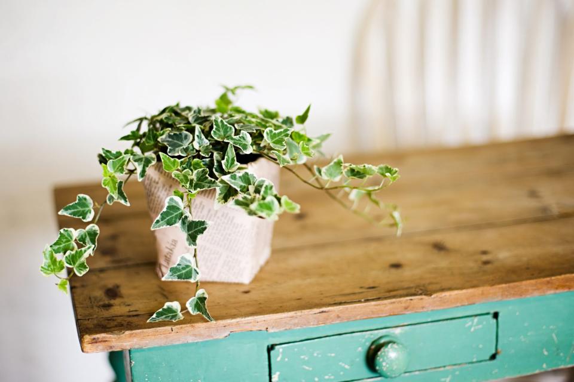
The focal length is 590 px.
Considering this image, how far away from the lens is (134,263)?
2.95 ft

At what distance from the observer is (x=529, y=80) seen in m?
1.72

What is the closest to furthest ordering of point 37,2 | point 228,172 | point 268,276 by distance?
point 228,172 < point 268,276 < point 37,2

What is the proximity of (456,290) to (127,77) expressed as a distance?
1.14m

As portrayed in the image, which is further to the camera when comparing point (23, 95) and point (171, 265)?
point (23, 95)

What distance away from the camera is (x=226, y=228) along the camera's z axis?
0.77 metres

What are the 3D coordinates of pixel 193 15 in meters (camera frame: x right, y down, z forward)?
(-0.26, -0.48, 1.60)

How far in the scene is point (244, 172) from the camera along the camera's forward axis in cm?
69

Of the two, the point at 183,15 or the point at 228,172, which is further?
the point at 183,15

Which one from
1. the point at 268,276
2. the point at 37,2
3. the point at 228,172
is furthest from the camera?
the point at 37,2

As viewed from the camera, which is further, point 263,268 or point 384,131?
point 384,131

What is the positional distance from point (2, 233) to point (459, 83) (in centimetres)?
136

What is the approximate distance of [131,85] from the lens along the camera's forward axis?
5.26 feet

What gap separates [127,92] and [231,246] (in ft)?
3.17

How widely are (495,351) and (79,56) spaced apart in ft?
4.10

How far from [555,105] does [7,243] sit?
1657 millimetres

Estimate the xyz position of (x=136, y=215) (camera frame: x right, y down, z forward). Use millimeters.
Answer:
(-278, 45, 1083)

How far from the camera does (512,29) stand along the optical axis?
174 cm

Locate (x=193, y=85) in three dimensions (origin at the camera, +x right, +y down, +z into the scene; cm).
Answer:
(-26, -30, 165)

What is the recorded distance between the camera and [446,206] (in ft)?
3.52

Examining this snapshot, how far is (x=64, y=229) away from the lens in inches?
27.7

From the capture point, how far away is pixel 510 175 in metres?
1.20

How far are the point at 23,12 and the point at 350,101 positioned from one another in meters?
0.93
